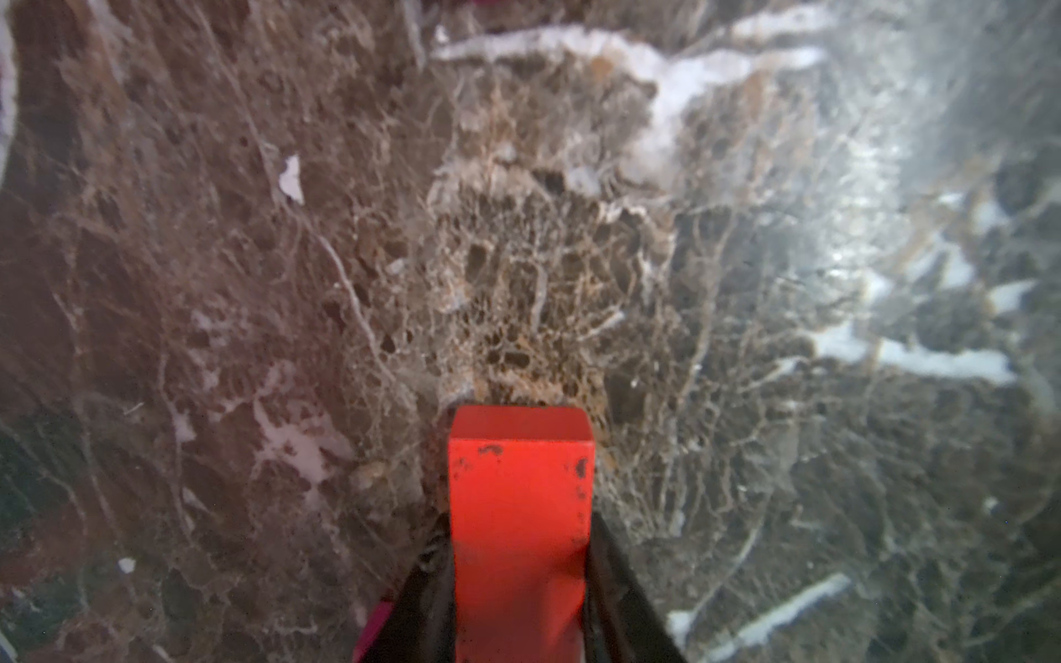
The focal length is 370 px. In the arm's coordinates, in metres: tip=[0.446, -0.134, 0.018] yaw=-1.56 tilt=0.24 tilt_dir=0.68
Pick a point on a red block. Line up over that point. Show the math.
Red block: pixel (520, 504)
Where the gripper would land: (521, 531)
Offset right in the image ≈ 0.001 m
Offset up in the image ≈ 0.018 m
Image right, in the arm's axes = (cos(yaw), sin(yaw)) = (cos(-1.56), sin(-1.56)) = (0.011, -1.000)
Image up, in the arm's axes = (-sin(yaw), cos(yaw)) = (1.000, 0.011)
Move = offset right × image right + offset up × image up = 0.001 × (0.011, -1.000) + 0.018 × (1.000, 0.011) = (0.018, -0.001) m
Target = tip + move = (0.446, -0.134) + (0.018, -0.001) = (0.464, -0.135) m
Length of the move = √(0.018² + (-0.001)²) = 0.018 m
Lined up before moving (within 0.02 m)? 0.018 < 0.02, so yes
